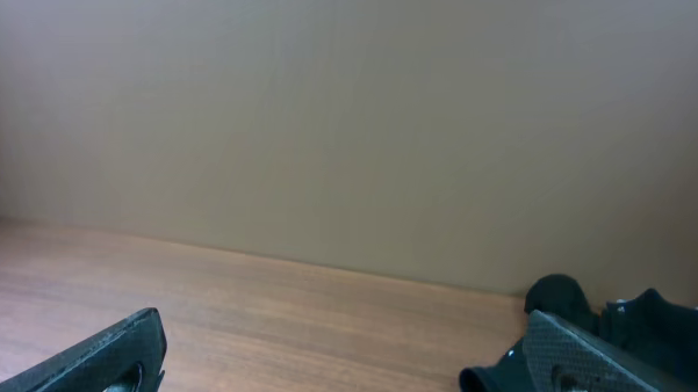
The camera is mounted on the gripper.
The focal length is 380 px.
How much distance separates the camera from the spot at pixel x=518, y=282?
0.603 meters
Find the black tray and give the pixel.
can't see any black tray
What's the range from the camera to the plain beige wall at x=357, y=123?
0.593 meters
